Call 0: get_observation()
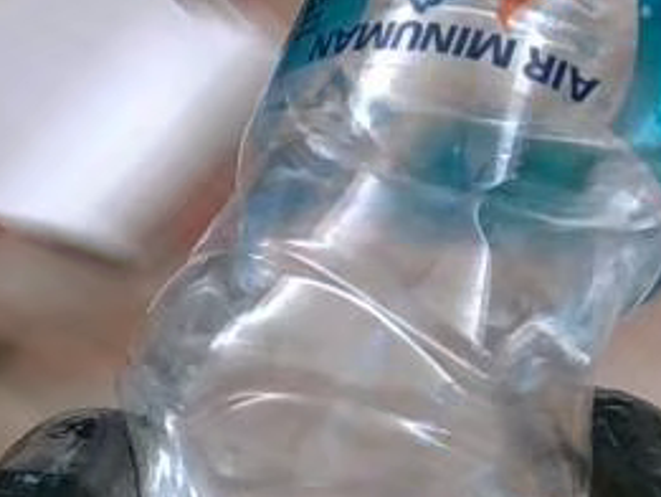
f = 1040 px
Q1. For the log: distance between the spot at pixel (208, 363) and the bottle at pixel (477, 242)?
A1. 2.7cm

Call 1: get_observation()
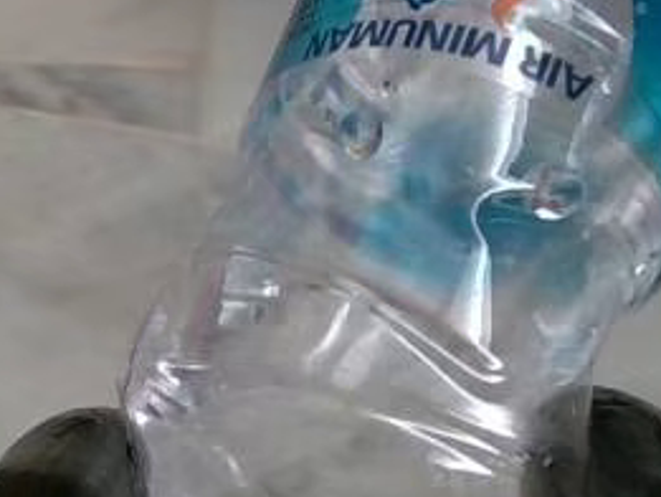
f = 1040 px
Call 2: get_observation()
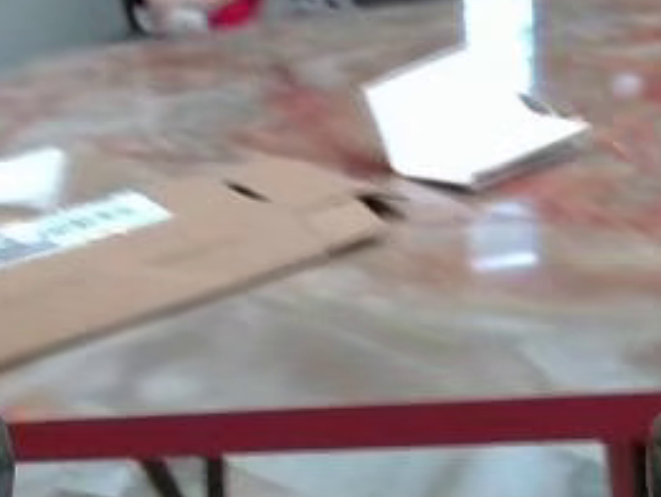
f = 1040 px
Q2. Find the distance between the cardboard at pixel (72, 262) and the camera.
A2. 47.3cm

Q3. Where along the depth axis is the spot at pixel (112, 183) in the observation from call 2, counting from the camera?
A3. 62.9cm

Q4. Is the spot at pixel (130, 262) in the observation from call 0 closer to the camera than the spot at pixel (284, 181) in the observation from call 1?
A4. no

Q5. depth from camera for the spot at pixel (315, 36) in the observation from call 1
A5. 10.9cm

